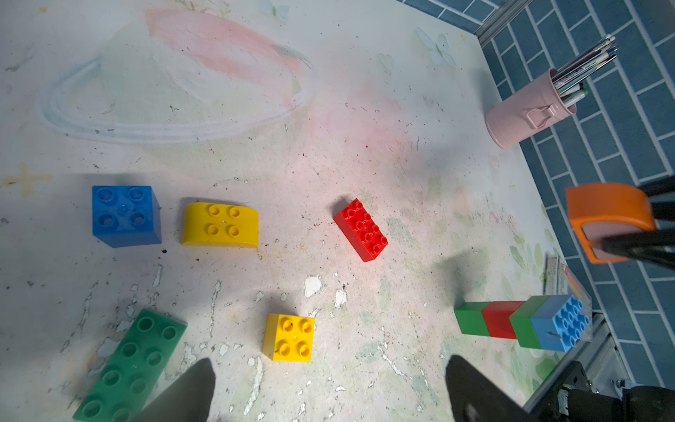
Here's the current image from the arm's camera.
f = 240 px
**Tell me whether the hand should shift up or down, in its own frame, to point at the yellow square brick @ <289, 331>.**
down

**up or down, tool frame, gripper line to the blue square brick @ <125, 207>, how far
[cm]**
2.6 centimeters up

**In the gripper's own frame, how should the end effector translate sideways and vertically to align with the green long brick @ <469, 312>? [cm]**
18.4 centimeters right, 14.8 centimeters down

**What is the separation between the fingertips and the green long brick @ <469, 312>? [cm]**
28.9 centimeters

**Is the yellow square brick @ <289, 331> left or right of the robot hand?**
left

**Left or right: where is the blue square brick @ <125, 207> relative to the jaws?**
left

